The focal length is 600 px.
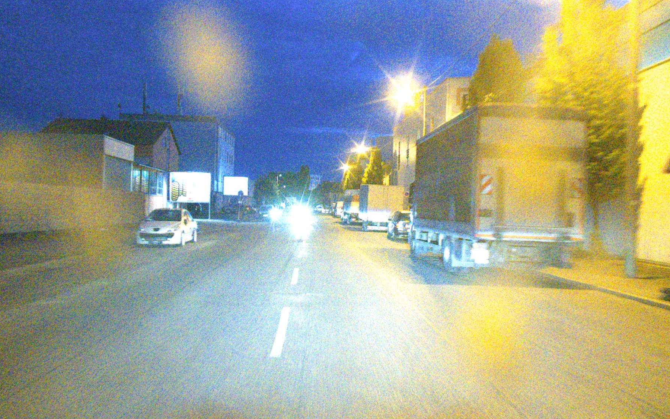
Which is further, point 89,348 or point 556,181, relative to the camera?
point 556,181

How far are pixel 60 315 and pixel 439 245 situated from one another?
11.6 metres

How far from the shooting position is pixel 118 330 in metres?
7.38

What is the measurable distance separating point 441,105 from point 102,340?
45238 mm

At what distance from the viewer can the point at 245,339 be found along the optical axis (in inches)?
272

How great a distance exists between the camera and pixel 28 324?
767 cm

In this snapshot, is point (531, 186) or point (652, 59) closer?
point (531, 186)

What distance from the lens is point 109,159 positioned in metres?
42.2

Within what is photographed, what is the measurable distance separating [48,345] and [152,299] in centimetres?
341

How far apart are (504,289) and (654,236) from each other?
28.5 ft

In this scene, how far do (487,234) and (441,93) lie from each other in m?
37.6

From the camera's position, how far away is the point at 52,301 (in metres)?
9.65

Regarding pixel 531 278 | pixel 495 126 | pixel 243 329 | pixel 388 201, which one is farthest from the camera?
pixel 388 201

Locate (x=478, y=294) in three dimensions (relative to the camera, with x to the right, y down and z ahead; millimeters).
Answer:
(2676, 1504, 11187)

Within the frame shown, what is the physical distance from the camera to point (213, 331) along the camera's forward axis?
23.9 ft

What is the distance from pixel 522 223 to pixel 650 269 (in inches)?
202

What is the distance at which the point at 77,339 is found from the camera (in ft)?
22.2

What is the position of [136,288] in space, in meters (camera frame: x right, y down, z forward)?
(-3.74, 1.42, 11.35)

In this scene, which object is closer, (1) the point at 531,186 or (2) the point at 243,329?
(2) the point at 243,329

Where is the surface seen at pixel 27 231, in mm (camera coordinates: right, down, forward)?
(-12268, 833, 24023)

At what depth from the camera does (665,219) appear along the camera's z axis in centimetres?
1767

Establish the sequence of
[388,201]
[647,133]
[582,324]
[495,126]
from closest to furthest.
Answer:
[582,324] < [495,126] < [647,133] < [388,201]

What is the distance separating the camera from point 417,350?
6.43m
